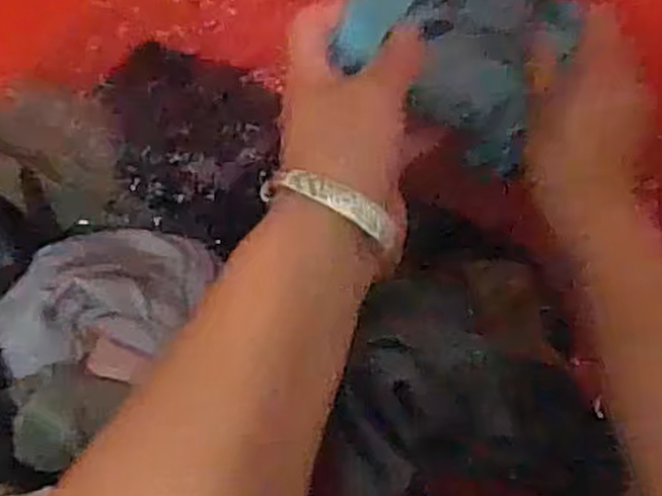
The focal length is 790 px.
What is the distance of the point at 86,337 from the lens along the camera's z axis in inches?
14.23

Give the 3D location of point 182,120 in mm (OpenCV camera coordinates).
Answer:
(-83, -72, 444)

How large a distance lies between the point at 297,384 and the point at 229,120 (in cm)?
21.7

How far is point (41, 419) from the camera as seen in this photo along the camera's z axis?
1.093ft

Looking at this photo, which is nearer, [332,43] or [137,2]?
[332,43]

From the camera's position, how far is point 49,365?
0.34 meters

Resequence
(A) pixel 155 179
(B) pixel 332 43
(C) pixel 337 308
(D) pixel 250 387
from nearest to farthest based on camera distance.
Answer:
(D) pixel 250 387
(C) pixel 337 308
(B) pixel 332 43
(A) pixel 155 179

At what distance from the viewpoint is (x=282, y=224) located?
0.29m

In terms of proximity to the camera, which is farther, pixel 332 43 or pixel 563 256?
pixel 563 256

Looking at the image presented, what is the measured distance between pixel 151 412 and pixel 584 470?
0.22 meters

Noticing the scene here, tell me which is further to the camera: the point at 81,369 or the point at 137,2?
the point at 137,2

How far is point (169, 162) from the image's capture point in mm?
439

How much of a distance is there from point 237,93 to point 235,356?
229 millimetres

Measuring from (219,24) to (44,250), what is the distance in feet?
0.55

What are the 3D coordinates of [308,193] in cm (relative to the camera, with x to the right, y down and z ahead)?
(-0.8, -2.0, 29.5)

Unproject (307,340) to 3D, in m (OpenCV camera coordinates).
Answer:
(-0.008, 0.033, 0.279)

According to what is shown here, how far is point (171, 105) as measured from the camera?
1.456ft

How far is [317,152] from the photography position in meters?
0.32

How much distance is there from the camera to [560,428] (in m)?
0.37

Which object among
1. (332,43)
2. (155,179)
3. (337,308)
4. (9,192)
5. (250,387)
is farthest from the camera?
(155,179)

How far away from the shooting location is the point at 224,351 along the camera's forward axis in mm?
263

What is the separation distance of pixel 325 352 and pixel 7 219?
0.19 m
